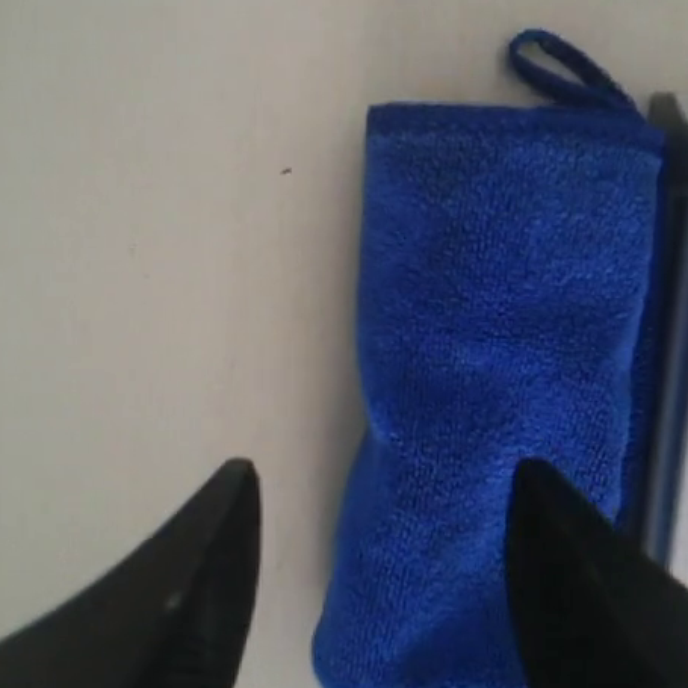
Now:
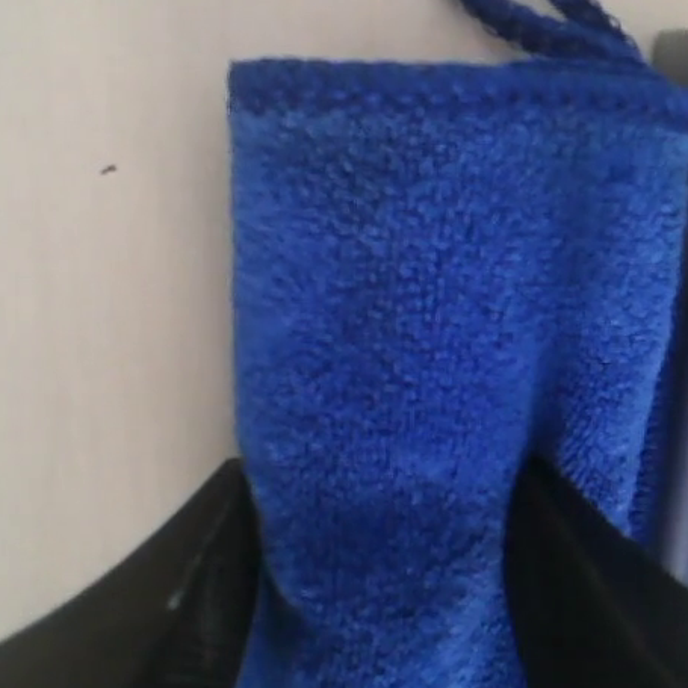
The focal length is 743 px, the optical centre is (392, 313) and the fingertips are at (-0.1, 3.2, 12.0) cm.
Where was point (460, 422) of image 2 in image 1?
[496, 328]
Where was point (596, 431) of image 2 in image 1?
[597, 344]
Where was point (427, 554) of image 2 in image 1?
[471, 419]
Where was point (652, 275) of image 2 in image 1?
[631, 241]
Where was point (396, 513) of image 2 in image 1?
[453, 389]
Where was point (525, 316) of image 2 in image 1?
[545, 261]
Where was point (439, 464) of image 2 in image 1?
[482, 358]
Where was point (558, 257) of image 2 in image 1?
[566, 224]
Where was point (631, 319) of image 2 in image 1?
[619, 269]
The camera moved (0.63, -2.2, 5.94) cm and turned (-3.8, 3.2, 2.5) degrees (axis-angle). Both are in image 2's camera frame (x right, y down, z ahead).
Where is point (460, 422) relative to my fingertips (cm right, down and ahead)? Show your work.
Same point in image 1: (496, 328)
Lens distortion: small
With the camera's turn undone = (496, 328) rotated by (3.8, -3.2, -2.5) degrees = (454, 275)
Disparity in y = 275 − 422 = -147 px
Pixels from centre = 275 − 313 = -38 px
Depth = (focal length × move down − pixels from centre × move ahead) / disparity = (743 × (-2.2) − (-38) × 5.94) / (-147) = (-1634.6 − (-225.72)) / (-147) = -1408.88 / (-147) = 9.6 cm
Right of the camera = (x − centre x) × depth / focal length = (460 − 392) × 9.6 / 743 = 0.9 cm
Down from the camera = (y − centre y) × depth / focal length = (422 − 313) × 9.6 / 743 = 1.4 cm
Offset = (right, down, depth) − fingertips = (0.9, 1.4, 9.6) − (-0.1, 3.2, 12.0) = (1.0, -1.8, -2.4) cm
Would the fingertips close on that exact spot? no
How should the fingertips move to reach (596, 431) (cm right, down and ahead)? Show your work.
Same point in image 1: (597, 344)
Lens distortion: small
With the camera's turn undone = (597, 344) rotated by (3.8, -3.2, -2.5) degrees = (553, 287)
Disparity in y = 287 − 431 = -144 px
Pixels from centre = 287 − 313 = -26 px
Depth = (focal length × move down − pixels from centre × move ahead) / disparity = (743 × (-2.2) − (-26) × 5.94) / (-144) = (-1634.6 − (-154.44)) / (-144) = -1480.16 / (-144) = 10.3 cm
Right of the camera = (x − centre x) × depth / focal length = (596 − 392) × 10.3 / 743 = 2.8 cm
Down from the camera = (y − centre y) × depth / focal length = (431 − 313) × 10.3 / 743 = 1.6 cm
Offset = (right, down, depth) − fingertips = (2.8, 1.6, 10.3) − (-0.1, 3.2, 12.0) = (2.9, -1.6, -1.7) cm
Would the fingertips close on that exact spot? no
